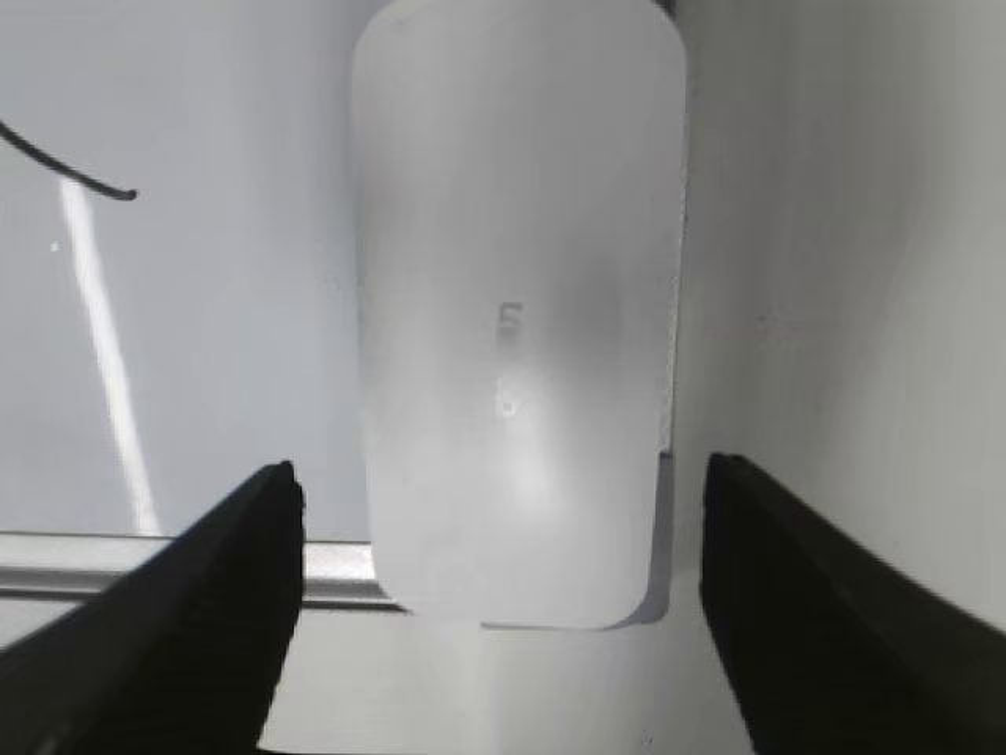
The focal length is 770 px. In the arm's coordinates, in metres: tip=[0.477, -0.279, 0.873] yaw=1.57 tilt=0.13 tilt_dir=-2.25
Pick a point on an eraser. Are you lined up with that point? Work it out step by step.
Eraser: at (511, 315)
Spot straight below the gripper: (514, 413)
Error right in the picture ≈ 0.000 m
Error up in the picture ≈ 0.021 m
Picture right, in the arm's axes = (cos(yaw), sin(yaw)) = (cos(1.57), sin(1.57)) = (0.001, 1.000)
Picture up, in the arm's axes = (-sin(yaw), cos(yaw)) = (-1.000, 0.001)
Move = error right × picture right + error up × picture up = 0.000 × (0.001, 1.000) + 0.021 × (-1.000, 0.001) = (-0.021, 0.000) m
Target = tip + move = (0.477, -0.279) + (-0.021, 0.000) = (0.456, -0.279) m
Length of the move = √((-0.021)² + 0.000²) = 0.021 m
Lined up (within 0.02 m)? 0.021 ≥ 0.02, so no
